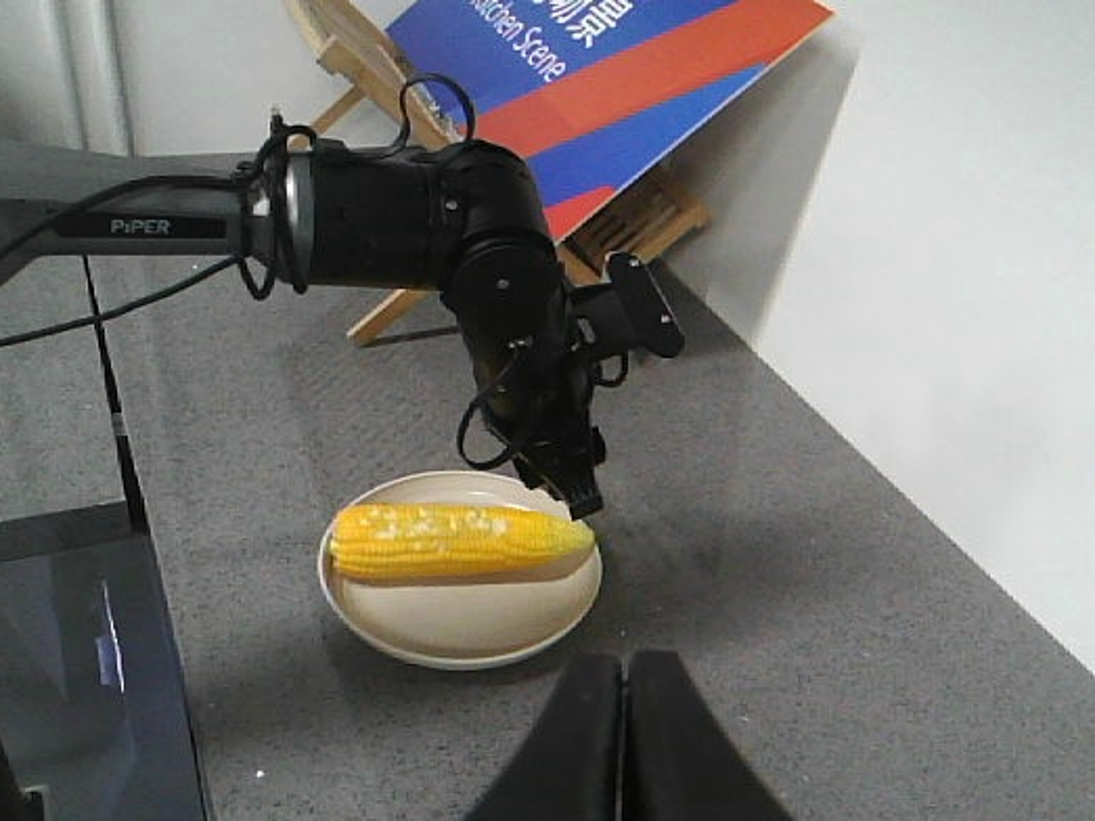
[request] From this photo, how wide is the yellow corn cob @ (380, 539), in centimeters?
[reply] Looks like 4.9 centimeters.
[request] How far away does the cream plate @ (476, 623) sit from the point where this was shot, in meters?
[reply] It's roughly 0.693 meters from the lens.
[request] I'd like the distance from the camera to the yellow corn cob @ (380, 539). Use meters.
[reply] Maybe 0.691 meters.
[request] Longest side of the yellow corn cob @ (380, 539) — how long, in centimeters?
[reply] About 17.9 centimeters, I think.
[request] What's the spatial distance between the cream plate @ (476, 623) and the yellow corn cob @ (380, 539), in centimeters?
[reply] roughly 8.5 centimeters
